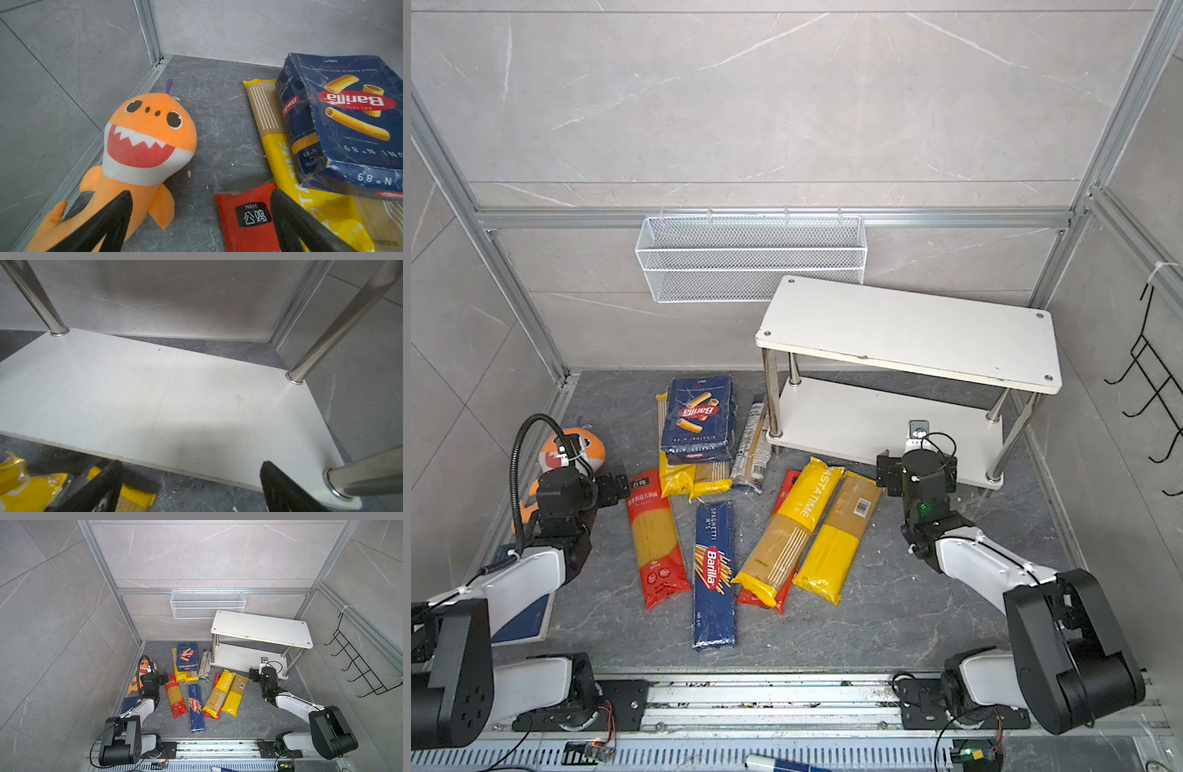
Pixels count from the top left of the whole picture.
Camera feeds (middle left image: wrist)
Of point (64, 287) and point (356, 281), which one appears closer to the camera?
point (356, 281)

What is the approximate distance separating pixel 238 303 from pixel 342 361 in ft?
0.916

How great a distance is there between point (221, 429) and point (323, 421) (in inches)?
6.28

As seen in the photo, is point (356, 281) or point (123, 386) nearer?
point (123, 386)

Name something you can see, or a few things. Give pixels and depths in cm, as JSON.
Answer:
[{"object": "white shelf", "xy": [174, 390], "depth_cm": 21.9}]

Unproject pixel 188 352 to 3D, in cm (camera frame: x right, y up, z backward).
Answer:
(-1.0, 6.2, -27.8)

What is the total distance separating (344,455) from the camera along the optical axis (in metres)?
0.250

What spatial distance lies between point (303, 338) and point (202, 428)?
0.408m

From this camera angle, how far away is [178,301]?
0.381m

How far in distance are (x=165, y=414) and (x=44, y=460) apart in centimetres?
18.6

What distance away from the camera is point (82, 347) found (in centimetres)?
25.6

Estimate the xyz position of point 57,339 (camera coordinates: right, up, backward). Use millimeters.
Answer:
(-252, 82, -263)

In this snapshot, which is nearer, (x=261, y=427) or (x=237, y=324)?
(x=261, y=427)

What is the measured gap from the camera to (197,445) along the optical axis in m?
0.172

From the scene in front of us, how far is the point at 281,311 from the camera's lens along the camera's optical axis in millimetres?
429

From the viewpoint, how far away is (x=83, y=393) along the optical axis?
0.199 metres

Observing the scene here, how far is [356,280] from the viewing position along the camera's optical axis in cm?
28.9

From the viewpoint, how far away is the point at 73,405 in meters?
0.187
